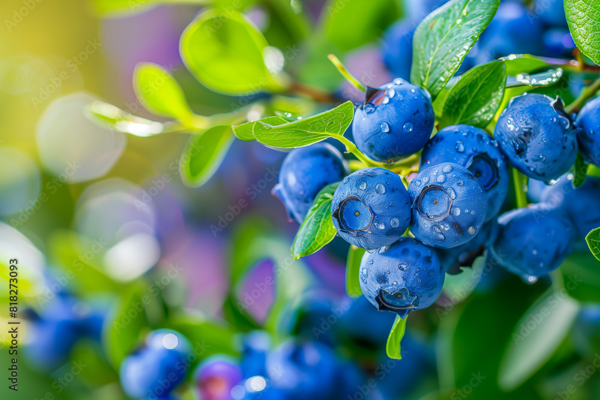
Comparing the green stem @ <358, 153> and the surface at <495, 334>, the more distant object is the surface at <495, 334>.
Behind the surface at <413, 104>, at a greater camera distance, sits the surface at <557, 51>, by 0.03 meters.
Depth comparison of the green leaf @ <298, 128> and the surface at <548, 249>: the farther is the surface at <548, 249>.
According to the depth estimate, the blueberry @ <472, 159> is 0.10 meters from the camera.
